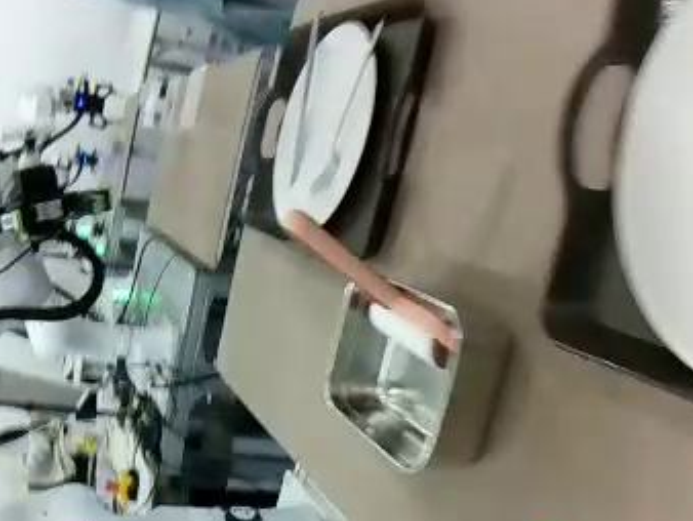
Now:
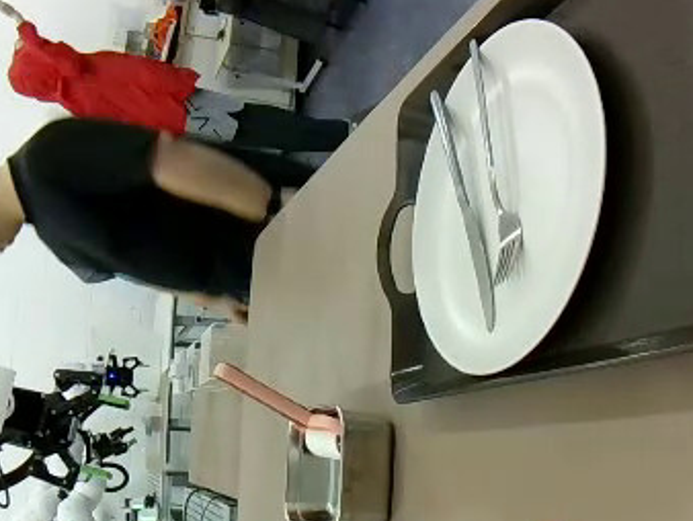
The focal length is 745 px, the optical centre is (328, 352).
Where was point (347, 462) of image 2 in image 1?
[452, 389]
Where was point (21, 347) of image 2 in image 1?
out of view
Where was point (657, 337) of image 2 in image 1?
out of view
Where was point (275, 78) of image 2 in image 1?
out of view
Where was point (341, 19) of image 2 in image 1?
out of view
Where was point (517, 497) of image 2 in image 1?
out of view
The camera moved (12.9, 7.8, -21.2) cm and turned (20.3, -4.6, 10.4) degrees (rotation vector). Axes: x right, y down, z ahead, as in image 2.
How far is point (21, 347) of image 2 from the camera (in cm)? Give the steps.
Match in image 1: out of view, so can't triangulate
Depth ≈ 447.8 cm
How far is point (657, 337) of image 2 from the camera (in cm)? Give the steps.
Match in image 1: out of view, so can't triangulate
Depth ≈ 37.2 cm
